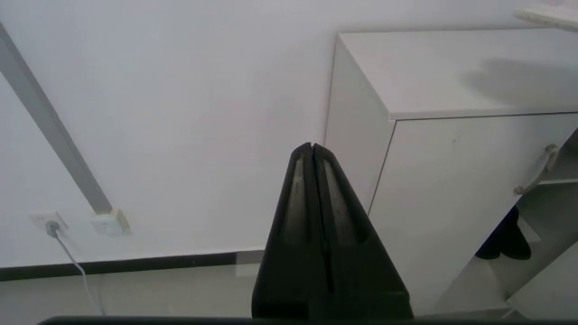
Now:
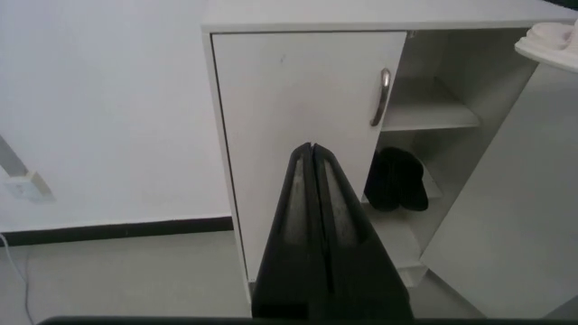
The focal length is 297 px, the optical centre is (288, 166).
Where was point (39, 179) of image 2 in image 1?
[121, 216]
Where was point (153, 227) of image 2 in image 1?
[220, 258]
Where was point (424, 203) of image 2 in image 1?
[526, 252]
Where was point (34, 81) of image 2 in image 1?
[136, 128]
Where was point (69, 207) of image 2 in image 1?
[144, 240]
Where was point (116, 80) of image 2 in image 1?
[213, 126]
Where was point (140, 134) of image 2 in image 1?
[226, 175]
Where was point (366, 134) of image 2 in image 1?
[505, 200]
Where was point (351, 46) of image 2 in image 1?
[527, 126]
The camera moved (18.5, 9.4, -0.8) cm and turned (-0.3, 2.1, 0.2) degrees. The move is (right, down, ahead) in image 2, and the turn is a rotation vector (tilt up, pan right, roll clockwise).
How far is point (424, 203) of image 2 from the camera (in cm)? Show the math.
Same point in image 1: (526, 252)
Lens distortion: small
Corrected for the turn = (526, 252) rotated by (0.3, -2.1, -0.2) degrees = (509, 247)
Shift in x = 509 - 424 = 85 px
Pixels from centre = 509 - 288 = 221 px
Depth = (focal length · move right - pixels from centre · move ahead) / shift = (297 · 18.5 - 221 · (-0.8)) / 85 = (5494.5 - (-176.8)) / 85 = 5671.3 / 85 = 66.7 cm
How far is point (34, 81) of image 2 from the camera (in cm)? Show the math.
Same point in image 1: (136, 128)
Lens distortion: small
Corrected for the turn = (136, 128) rotated by (0.3, -2.1, -0.2) degrees = (122, 126)
Shift in x = 122 - 34 = 88 px
Pixels from centre = 122 - 288 = -166 px
Depth = (focal length · move right - pixels from centre · move ahead) / shift = (297 · 18.5 - (-166) · (-0.8)) / 88 = (5494.5 - 132.8) / 88 = 5361.7 / 88 = 60.9 cm
